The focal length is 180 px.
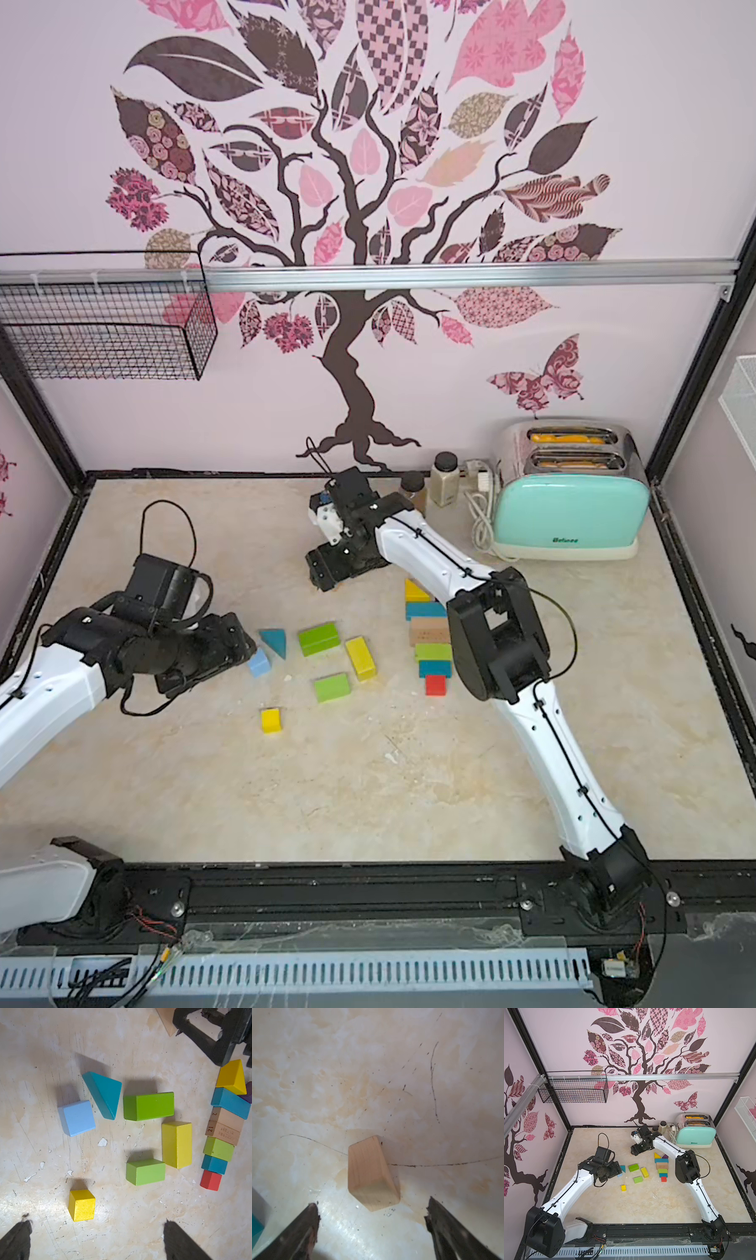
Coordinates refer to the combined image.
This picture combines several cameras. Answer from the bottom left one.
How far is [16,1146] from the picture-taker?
0.565ft

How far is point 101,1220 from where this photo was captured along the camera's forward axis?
24.6cm

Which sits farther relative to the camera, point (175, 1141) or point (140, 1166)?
point (175, 1141)

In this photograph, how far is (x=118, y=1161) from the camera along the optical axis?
24.9 cm

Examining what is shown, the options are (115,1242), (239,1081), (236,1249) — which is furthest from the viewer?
(236,1249)

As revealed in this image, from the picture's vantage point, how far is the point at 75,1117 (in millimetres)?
176

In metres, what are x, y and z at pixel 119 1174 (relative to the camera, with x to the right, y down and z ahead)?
(-0.010, 0.053, 0.253)

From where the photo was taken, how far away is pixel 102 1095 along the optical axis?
19.1cm

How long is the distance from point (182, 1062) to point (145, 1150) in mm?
138

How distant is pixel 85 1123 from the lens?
183 millimetres

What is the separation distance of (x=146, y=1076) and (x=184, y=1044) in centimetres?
8.4

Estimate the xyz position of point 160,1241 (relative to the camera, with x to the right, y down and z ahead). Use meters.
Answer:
(0.056, 0.173, 0.319)

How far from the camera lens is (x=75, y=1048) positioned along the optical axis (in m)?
0.20

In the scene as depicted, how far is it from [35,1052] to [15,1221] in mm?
179

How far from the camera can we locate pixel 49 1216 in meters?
0.20

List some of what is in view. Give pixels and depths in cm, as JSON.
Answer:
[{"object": "block column", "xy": [223, 1129], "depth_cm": 34.5}]

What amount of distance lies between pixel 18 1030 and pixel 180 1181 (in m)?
0.31
